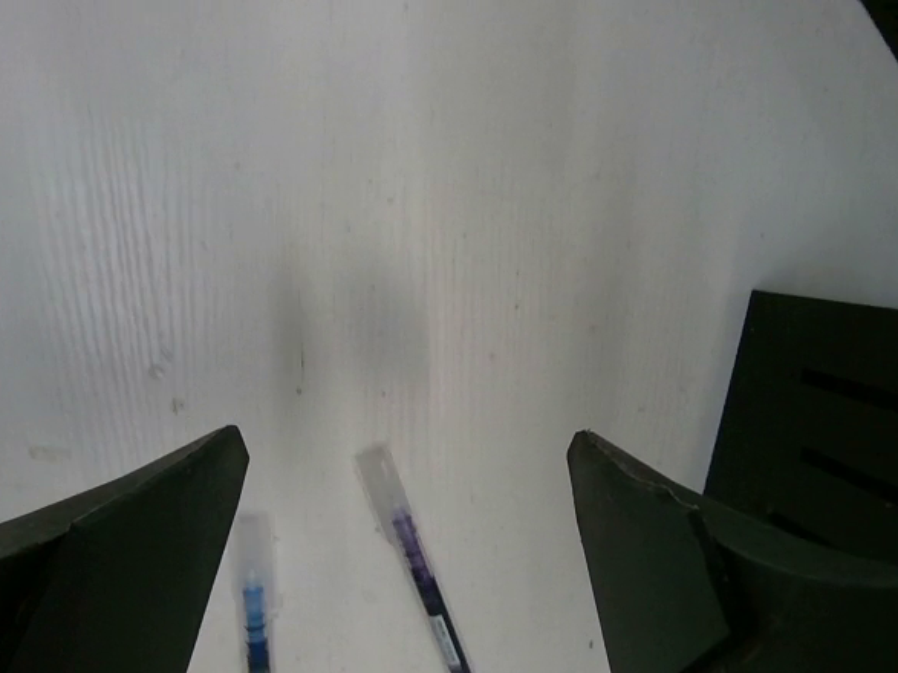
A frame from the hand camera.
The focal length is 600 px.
Input: In the camera view, does sliding the blue pen at column 257, row 635 toward the purple pen at column 430, row 591 mean moving it right or left?
Output: right
Input: If this photo were printed across a two-page spread, which page would the blue pen at column 257, row 635 be on, right or left?
Output: left
